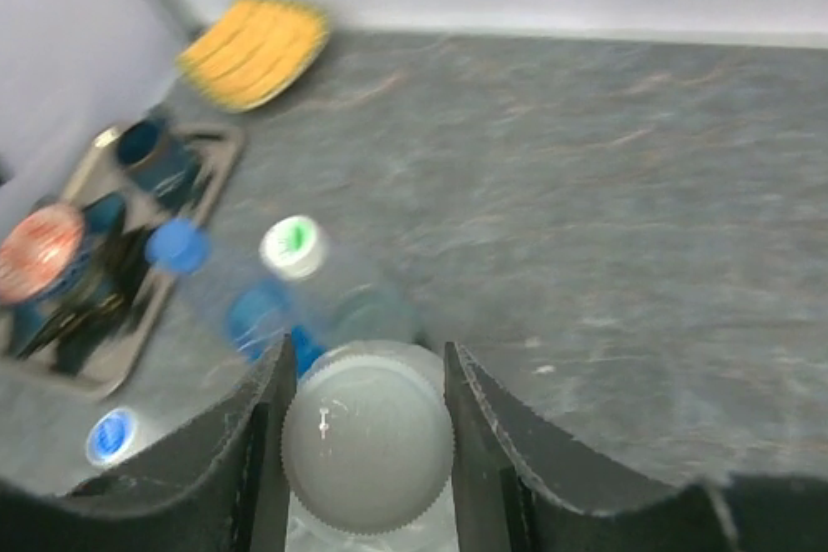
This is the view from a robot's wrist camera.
Prompt: Looking at the plain white cap near <294, 247> and the dark blue cup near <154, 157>, which would measure shorter in length if you took a ruler to it? Format: JSON
Response: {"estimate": "plain white cap"}

Prompt: Moving the metal tray near <97, 177> toward the plain white cap near <294, 247>: is that a move to the left or to the right in this view? Format: JSON
Response: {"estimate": "right"}

Prompt: Which side is the plain white cap near <294, 247> on compared to the dark blue cup in the image, right or left? Format: JSON
Response: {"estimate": "right"}

Prompt: Looking at the gripper camera image, is the blue cap near <179, 247> wider than 8 centimeters? Format: JSON
Response: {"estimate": false}

Prompt: would the dark blue cup travel farther from the camera or closer to it on its way to the blue cap near <179, 247>? Format: JSON
Response: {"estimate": "closer"}

